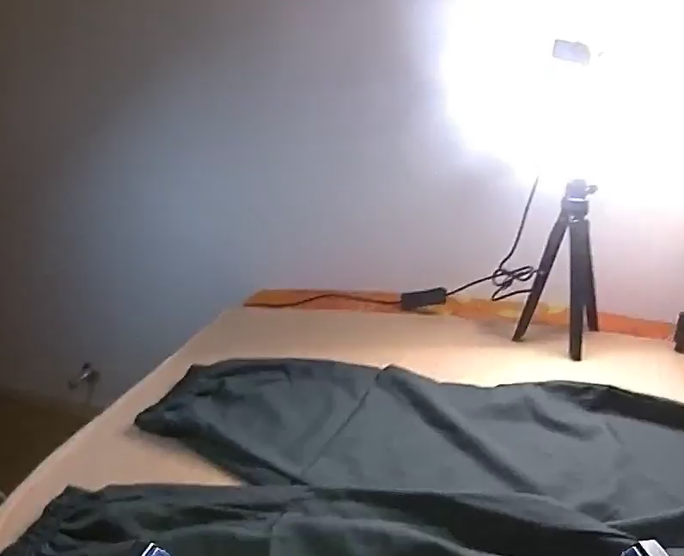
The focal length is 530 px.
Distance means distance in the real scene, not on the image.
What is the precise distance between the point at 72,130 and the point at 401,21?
2.058 ft

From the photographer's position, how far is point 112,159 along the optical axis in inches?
34.23

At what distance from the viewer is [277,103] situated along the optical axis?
2.416ft

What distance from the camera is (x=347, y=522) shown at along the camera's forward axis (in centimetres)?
30.3

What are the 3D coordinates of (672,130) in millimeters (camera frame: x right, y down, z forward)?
(392, -204, 541)

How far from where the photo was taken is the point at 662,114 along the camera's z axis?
541 mm

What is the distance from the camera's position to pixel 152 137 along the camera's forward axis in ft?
2.716

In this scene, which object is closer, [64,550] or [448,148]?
[64,550]

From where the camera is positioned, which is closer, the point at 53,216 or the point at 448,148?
the point at 448,148

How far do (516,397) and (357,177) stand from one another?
1.308ft

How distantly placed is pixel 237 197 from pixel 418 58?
1.118 feet

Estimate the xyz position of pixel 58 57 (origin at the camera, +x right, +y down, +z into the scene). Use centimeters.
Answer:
(-54.4, -45.1, 85.0)

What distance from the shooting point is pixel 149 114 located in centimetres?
81.7

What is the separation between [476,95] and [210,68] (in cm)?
39.7

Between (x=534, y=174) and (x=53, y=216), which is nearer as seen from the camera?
(x=534, y=174)

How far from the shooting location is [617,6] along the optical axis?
52.2 centimetres

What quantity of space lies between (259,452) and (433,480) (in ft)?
0.457

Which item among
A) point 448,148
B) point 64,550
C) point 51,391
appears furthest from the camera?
point 51,391

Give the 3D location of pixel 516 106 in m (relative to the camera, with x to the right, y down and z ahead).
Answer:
(0.212, -0.226, 0.620)

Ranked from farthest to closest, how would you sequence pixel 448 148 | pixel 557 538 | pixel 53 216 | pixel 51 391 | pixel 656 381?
pixel 51 391 → pixel 53 216 → pixel 448 148 → pixel 656 381 → pixel 557 538

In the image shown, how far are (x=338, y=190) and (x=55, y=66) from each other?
63.9cm

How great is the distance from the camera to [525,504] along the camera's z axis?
0.288 metres

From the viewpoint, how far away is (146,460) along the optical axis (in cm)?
41.9
